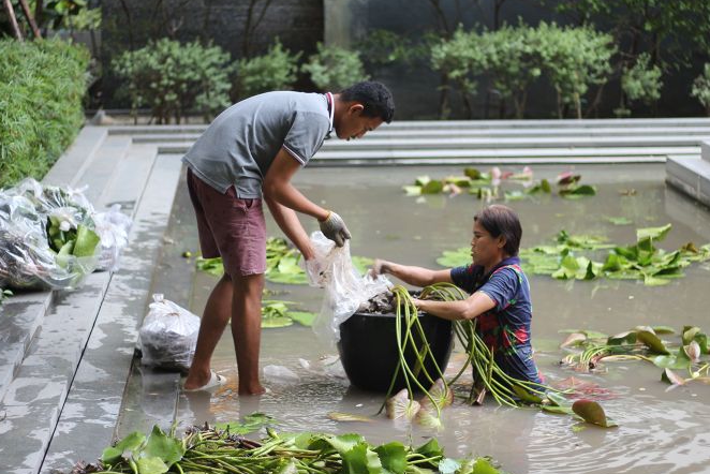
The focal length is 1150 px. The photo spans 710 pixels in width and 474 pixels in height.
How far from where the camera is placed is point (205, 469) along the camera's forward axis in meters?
3.83

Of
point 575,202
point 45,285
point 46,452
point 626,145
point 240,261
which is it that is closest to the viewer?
point 46,452

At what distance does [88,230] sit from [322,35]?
1017 cm

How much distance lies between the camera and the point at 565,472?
4.37 m

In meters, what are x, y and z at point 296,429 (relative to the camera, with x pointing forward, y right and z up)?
(4.78, -0.24, -0.80)

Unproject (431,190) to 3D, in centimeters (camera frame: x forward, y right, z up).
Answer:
(1092, 73, 44)

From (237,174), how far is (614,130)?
9.59 metres

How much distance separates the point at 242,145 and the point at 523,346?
1.53 metres

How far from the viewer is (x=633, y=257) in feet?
25.9

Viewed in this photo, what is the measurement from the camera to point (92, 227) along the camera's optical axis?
6467 millimetres

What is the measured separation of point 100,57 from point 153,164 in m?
3.92

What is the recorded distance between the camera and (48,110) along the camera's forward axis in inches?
351

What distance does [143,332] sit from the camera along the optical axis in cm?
540

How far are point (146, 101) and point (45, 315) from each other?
8505 mm

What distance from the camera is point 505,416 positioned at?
4.99 meters

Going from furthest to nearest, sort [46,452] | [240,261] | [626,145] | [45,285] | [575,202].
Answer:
1. [626,145]
2. [575,202]
3. [45,285]
4. [240,261]
5. [46,452]

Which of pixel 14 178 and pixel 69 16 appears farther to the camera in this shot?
pixel 69 16

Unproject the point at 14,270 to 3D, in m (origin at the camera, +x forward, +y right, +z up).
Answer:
(5.80, -1.73, -0.17)

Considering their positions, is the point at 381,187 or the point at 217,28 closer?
the point at 381,187

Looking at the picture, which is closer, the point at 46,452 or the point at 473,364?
the point at 46,452

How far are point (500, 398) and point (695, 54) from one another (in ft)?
37.5

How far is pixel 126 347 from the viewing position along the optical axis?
5.59 metres

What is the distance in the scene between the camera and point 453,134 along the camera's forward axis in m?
13.6
